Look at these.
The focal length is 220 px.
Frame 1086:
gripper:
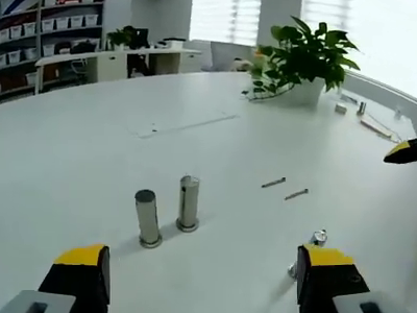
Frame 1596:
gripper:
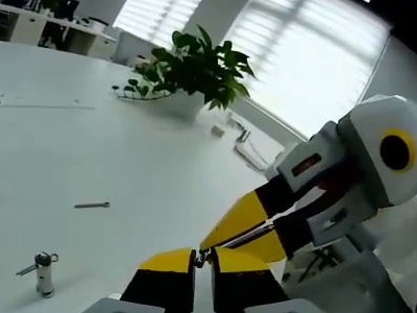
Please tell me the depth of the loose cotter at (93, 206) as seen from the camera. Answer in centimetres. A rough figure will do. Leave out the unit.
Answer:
26
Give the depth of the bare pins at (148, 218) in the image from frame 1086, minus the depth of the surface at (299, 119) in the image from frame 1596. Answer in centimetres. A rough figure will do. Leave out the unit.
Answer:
-207
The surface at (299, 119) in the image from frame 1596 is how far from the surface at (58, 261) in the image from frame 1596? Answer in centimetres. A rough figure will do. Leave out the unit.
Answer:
246
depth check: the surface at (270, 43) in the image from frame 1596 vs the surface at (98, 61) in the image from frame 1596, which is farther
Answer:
surface at (270, 43) in the image from frame 1596
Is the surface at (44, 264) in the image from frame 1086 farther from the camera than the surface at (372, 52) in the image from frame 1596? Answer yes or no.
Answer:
no
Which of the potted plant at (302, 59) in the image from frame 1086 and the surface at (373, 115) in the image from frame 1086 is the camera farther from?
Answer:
surface at (373, 115) in the image from frame 1086
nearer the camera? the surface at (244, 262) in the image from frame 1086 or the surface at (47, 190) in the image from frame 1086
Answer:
surface at (244, 262) in the image from frame 1086
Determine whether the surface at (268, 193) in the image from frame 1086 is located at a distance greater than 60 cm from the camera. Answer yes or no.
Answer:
no
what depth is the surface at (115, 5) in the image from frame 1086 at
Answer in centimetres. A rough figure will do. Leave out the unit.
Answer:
404
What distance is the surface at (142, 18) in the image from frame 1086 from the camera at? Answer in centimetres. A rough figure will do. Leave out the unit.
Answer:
461
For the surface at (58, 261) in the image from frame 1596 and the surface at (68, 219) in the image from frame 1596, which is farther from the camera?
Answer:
surface at (68, 219) in the image from frame 1596
